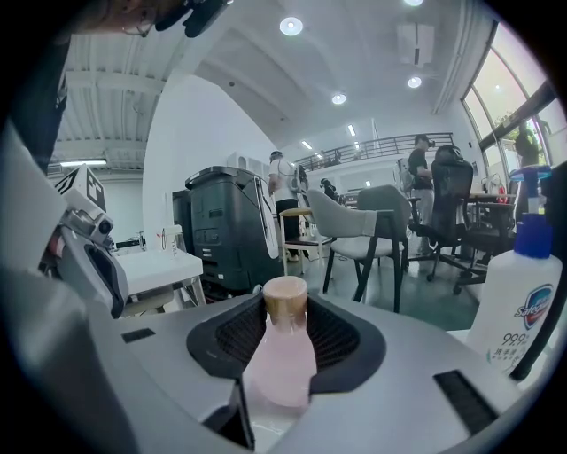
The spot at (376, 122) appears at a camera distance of 14 ft.
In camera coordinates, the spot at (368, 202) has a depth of 3 ft.
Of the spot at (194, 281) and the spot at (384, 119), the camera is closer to the spot at (194, 281).
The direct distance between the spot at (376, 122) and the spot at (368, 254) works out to 22 ft.
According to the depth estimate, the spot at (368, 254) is 2 ft from the camera.
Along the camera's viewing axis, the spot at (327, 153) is 18 ft out.
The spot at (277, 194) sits 5 ft from the camera.
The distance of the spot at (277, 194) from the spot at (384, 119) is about 20 ft.
